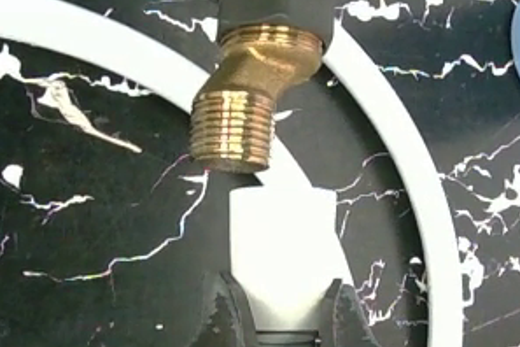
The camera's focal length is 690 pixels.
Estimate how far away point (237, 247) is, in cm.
13.6
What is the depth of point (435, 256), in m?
0.275
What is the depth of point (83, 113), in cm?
20.5
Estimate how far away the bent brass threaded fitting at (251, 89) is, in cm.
16.1
